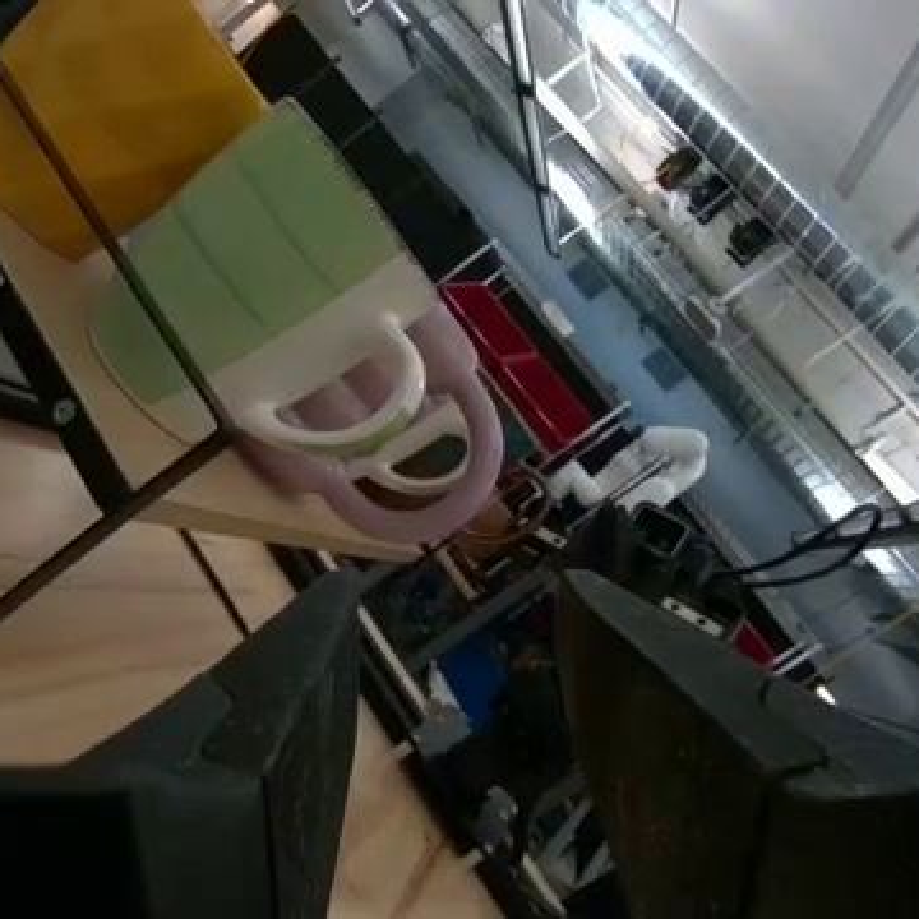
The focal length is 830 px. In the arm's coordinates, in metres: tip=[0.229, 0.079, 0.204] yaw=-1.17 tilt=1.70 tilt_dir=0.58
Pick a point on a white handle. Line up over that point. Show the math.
White handle: pixel (353, 442)
Spot straight below the gripper: left of the picture
Error right in the picture ≈ -0.019 m (measured in the arm's xy plane; from this camera angle, the point appears right of the landing spot)
Error up in the picture ≈ 0.163 m
Picture right, in the arm's axes = (cos(yaw), sin(yaw)) = (cos(-1.17), sin(-1.17)) = (0.390, -0.921)
Picture up, in the arm's axes = (-sin(yaw), cos(yaw)) = (0.921, 0.390)
Move = error right * picture right + error up * picture up = -0.019 * (0.390, -0.921) + 0.163 * (0.921, 0.390) = (0.143, 0.081) m
New position = tip + move = (0.229, 0.079) + (0.143, 0.081) = (0.372, 0.160) m
Distance to move = sqrt(0.143^2 + 0.081^2) = 0.164 m
Lined up to begin with (within 0.02 m)? 0.164 >= 0.02, so no
